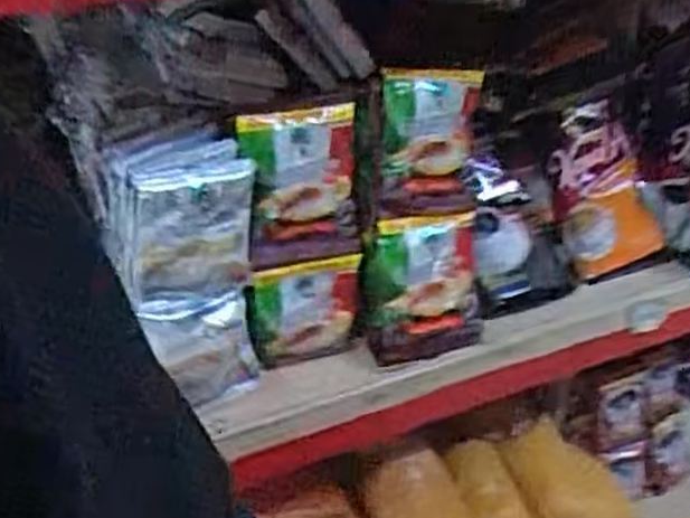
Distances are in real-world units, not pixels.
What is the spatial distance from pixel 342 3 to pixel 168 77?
0.15 metres

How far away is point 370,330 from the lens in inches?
27.32

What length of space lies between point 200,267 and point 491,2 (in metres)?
0.33

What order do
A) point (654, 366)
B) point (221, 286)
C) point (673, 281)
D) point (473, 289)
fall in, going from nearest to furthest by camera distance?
point (221, 286) < point (473, 289) < point (673, 281) < point (654, 366)

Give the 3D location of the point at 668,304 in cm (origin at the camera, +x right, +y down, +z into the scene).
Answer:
(30.8, 4.4, 79.5)

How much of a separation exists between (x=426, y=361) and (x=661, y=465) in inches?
22.93

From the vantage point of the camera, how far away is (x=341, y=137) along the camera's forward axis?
639mm

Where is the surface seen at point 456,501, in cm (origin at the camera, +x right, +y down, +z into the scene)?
(12.7, 27.7, 94.8)

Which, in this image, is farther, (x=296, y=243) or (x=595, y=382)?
(x=595, y=382)

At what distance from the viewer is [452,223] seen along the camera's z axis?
2.247 ft

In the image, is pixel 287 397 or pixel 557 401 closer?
pixel 287 397

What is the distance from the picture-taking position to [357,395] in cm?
67.3

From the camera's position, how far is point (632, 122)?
0.81m

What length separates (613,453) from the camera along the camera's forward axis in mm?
1100

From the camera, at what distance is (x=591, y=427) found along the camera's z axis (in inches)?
44.35

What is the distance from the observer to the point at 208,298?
0.63 meters

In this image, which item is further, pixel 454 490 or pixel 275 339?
pixel 454 490

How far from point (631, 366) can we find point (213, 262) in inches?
27.26

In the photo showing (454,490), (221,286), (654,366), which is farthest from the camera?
(654,366)

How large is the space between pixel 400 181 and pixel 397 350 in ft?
0.47

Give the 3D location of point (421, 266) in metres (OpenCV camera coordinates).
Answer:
(0.061, 0.006, 0.675)

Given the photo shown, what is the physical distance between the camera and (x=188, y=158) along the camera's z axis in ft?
1.92

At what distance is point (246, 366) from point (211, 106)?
0.20m
